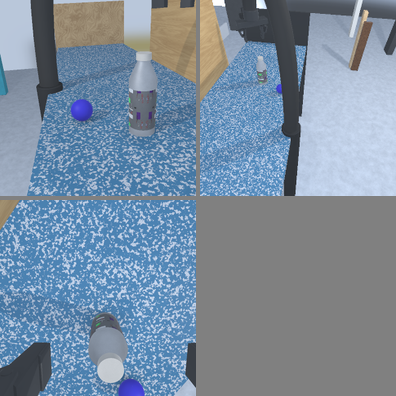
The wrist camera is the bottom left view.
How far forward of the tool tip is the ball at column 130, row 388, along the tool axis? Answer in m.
~0.202m
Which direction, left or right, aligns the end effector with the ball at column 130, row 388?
right
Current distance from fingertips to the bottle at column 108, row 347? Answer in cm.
~11.0cm
